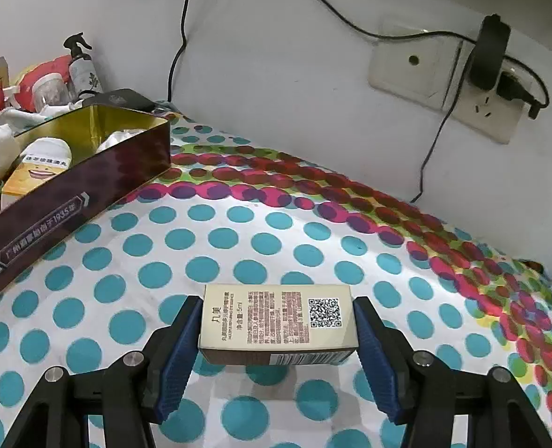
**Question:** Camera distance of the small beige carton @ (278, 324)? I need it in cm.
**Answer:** about 10.3 cm

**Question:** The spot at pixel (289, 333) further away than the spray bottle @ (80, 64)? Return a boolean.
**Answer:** false

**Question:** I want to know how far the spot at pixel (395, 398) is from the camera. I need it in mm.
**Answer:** about 62 mm

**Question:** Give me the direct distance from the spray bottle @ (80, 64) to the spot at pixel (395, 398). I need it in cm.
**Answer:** about 66.4 cm

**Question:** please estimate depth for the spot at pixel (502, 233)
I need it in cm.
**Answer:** about 27.1 cm

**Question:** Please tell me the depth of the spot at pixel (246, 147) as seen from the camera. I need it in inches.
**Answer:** about 14.4 in

